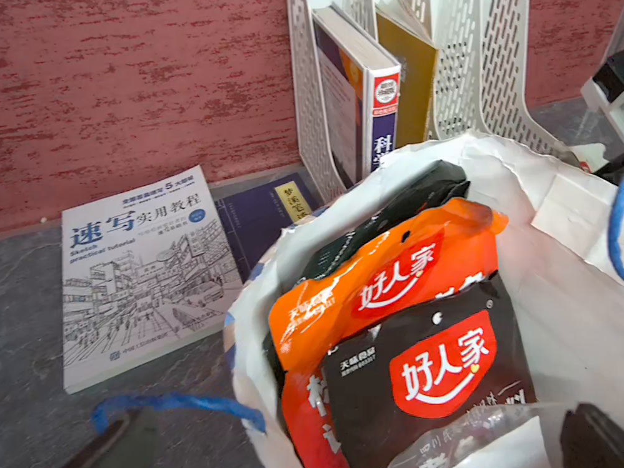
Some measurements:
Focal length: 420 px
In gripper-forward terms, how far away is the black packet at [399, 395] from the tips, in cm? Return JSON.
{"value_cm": 12.9}
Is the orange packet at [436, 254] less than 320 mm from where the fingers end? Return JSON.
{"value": true}
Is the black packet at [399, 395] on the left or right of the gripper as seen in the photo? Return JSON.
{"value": "right"}
